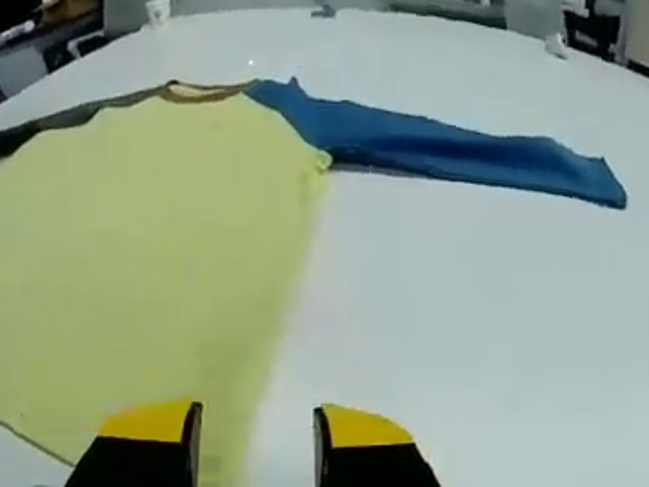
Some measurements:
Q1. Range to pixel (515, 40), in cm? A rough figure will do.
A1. roughly 79 cm

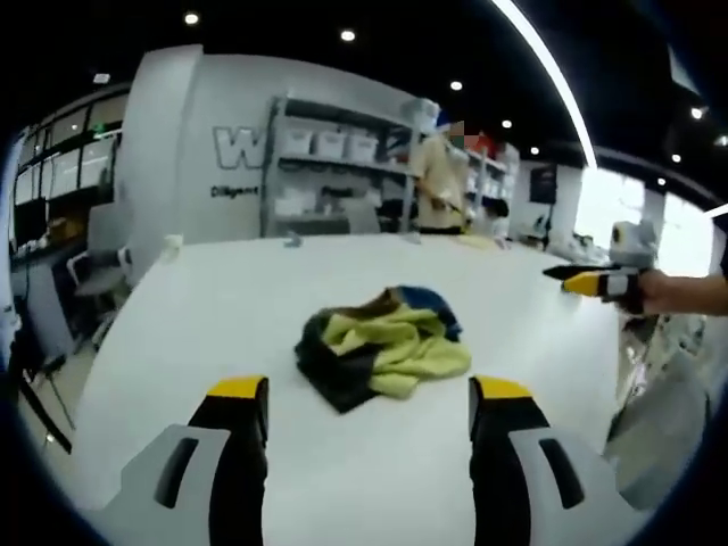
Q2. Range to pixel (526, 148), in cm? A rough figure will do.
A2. roughly 418 cm

